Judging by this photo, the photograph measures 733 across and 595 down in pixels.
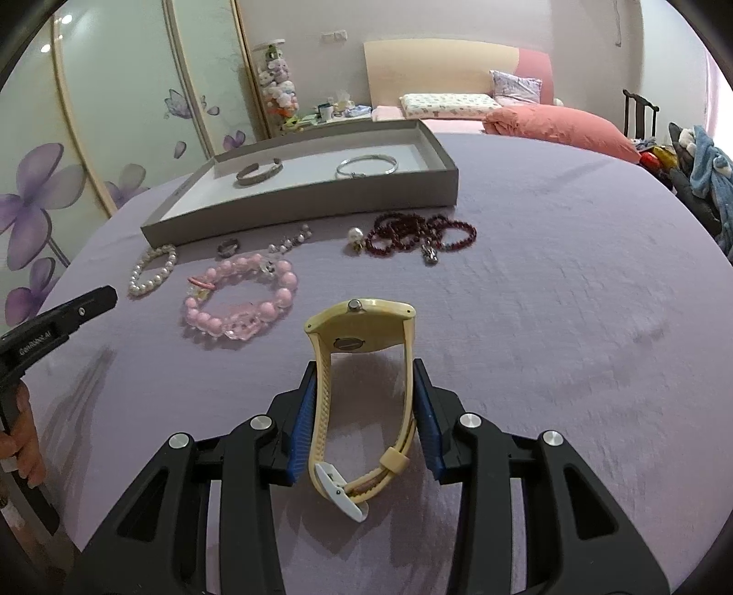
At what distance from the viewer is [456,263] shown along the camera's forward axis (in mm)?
178

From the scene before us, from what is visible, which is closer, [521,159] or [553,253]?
[553,253]

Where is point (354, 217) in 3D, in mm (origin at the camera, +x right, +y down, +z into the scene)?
(-9, -67, 229)

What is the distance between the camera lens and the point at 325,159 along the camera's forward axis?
13.35 inches

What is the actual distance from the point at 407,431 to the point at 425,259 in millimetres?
121

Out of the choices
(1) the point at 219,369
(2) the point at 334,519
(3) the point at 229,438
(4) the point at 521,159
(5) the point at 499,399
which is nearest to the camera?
(3) the point at 229,438

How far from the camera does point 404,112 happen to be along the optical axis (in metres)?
1.548

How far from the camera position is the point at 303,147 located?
14.23 inches

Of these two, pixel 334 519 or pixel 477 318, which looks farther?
pixel 477 318

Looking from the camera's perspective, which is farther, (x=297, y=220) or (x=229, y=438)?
(x=297, y=220)

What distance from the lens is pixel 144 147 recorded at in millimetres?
806

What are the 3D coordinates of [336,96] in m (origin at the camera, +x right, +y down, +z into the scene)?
(-0.222, -1.529, 1.755)

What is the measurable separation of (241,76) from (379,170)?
2075mm

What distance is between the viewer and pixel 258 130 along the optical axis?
1.795 meters

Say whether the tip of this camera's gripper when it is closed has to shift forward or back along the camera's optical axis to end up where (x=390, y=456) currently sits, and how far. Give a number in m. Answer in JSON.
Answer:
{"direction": "back", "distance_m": 0.046}

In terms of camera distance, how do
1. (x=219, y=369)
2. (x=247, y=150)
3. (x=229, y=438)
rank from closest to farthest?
(x=229, y=438) → (x=219, y=369) → (x=247, y=150)

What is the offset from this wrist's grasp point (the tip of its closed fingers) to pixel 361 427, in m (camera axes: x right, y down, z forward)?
(-0.003, 0.021, -0.013)

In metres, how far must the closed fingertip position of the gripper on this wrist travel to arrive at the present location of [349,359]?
0.016

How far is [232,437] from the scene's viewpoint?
0.065 m

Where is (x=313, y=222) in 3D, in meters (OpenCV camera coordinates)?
(-0.045, -0.064, 0.233)

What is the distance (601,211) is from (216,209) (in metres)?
0.378

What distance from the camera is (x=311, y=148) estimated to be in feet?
1.183

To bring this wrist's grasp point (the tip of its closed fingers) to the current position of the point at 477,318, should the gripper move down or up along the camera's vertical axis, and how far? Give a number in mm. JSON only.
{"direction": "up", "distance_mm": 25}

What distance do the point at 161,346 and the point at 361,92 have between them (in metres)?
2.228

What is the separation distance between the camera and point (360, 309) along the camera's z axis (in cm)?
10.7

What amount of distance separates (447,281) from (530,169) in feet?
0.761

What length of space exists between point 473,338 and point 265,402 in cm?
11.1
